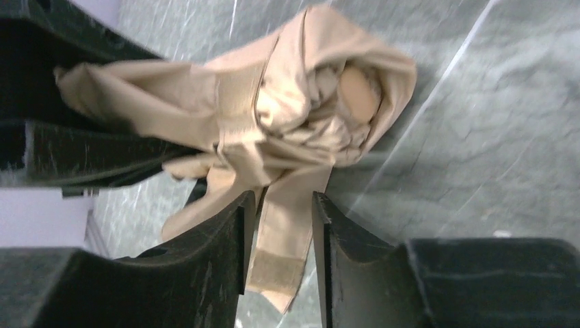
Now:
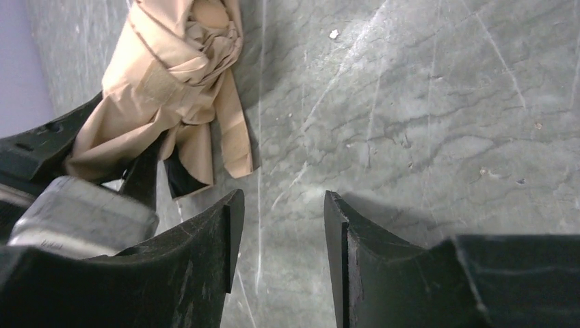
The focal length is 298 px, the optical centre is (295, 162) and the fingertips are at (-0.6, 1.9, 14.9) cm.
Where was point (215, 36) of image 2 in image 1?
[338, 116]
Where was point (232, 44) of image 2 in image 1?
[346, 144]
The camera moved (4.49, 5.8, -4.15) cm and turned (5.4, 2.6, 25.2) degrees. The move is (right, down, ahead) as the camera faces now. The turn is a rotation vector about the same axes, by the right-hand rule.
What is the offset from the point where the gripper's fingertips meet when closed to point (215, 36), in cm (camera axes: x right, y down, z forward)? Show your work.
Same point in image 1: (338, 116)
Lens distortion: small
Without the rotation = (338, 116) rotated by (-5.4, -2.6, -25.2) degrees = (307, 133)
Shift in y = 133 − 36 = 97 px
Pixels from centre = 133 − 162 = -29 px
Depth = (focal length × move down − pixels from centre × move ahead) / shift = (298 × 5.8 − (-29) × (-4.15)) / 97 = (1728.4 − 120.35) / 97 = 1608.05 / 97 = 16.6 cm
Right of the camera = (x − centre x) × depth / focal length = (215 − 295) × 16.6 / 298 = -4.5 cm
Down from the camera = (y − centre y) × depth / focal length = (36 − 162) × 16.6 / 298 = -7.0 cm
From the fingertips = (right, down, depth) − fingertips = (-4.5, -7.0, 16.6) − (-0.6, 1.9, 14.9) = (-3.9, -8.9, 1.7) cm
Between the fingers? no
